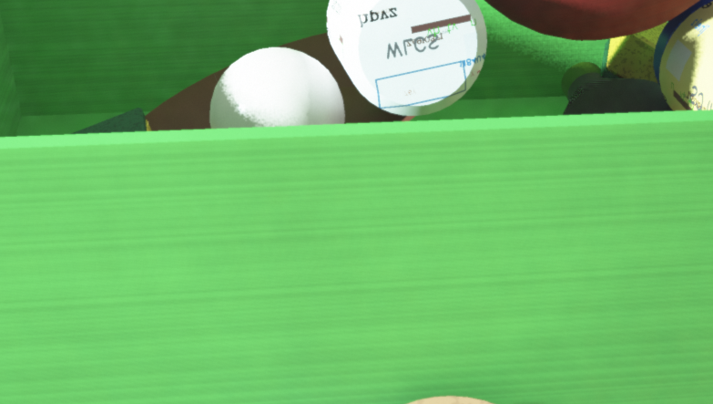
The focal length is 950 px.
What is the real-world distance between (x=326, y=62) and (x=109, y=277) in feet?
1.043

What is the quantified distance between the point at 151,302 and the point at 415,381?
102mm

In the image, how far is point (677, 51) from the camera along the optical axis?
1.711ft

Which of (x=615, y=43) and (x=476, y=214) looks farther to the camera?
(x=615, y=43)

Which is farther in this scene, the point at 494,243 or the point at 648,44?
the point at 648,44

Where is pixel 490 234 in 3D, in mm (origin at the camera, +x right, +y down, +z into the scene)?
(44, 11, 314)

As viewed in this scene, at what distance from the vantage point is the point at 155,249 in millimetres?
303

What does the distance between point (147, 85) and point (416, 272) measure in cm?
43.7

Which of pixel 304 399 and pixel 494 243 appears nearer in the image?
pixel 494 243

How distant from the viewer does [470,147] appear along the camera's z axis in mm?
293

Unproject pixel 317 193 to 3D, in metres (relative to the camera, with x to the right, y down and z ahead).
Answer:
(-0.012, -0.003, 0.297)

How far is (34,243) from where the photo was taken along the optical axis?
296mm

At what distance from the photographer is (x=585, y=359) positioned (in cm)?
35.4

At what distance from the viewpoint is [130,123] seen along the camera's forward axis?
0.495 metres

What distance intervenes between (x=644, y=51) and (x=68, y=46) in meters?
0.401

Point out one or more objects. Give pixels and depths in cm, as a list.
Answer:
- jar [408, 40]: 42.6 cm

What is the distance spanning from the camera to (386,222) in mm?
307

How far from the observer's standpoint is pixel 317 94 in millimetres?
453
